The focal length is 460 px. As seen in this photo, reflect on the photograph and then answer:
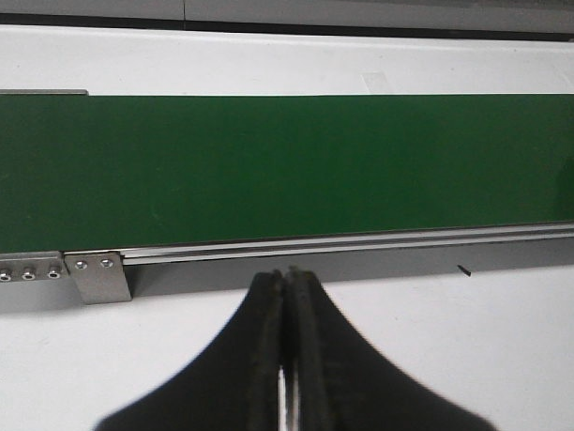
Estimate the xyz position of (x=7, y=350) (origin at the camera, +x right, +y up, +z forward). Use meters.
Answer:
(-0.191, -0.092, 0.320)

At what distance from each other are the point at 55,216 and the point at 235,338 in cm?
26.6

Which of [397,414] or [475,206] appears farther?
[475,206]

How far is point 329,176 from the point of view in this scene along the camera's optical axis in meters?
0.36

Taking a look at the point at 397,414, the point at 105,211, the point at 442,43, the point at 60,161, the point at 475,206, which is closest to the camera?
the point at 397,414

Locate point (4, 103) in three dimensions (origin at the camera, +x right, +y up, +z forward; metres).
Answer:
(-0.223, 0.088, 0.361)

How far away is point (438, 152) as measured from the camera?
15.43 inches

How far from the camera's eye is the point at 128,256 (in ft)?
1.00

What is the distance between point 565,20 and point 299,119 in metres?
0.48

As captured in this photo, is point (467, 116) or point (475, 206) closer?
point (475, 206)

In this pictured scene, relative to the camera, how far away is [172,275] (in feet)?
1.21

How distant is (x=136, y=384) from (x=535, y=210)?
323 mm

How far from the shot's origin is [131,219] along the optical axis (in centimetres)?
31.4

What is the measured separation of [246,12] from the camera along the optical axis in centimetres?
56.5

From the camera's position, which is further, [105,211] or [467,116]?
[467,116]

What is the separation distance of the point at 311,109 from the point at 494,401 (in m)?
0.27

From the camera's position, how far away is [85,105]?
1.220 ft

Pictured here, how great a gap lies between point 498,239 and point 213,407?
0.35 metres

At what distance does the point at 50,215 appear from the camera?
30.7 cm

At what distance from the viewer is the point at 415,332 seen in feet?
1.21

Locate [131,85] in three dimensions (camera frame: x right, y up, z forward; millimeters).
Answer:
(-167, 139, 490)

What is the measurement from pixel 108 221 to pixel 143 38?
319 mm

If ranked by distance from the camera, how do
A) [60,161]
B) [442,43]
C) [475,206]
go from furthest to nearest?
1. [442,43]
2. [475,206]
3. [60,161]
